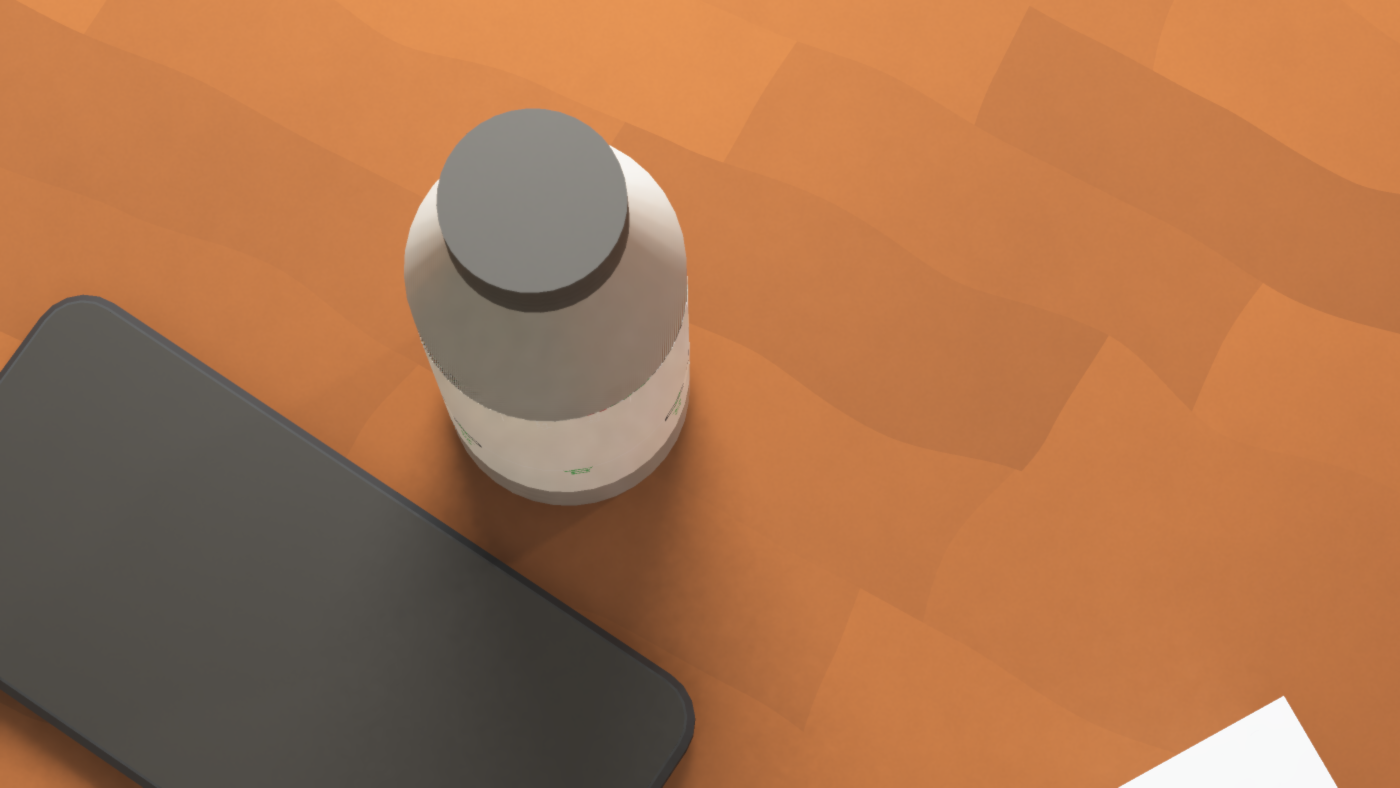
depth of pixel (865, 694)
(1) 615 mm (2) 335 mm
1
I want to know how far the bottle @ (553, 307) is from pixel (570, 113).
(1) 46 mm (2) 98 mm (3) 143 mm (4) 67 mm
3
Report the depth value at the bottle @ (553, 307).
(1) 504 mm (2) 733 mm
1
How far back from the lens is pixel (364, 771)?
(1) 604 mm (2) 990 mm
1
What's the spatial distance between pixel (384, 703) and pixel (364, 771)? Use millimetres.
13 mm.
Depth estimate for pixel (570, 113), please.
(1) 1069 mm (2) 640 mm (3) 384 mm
2
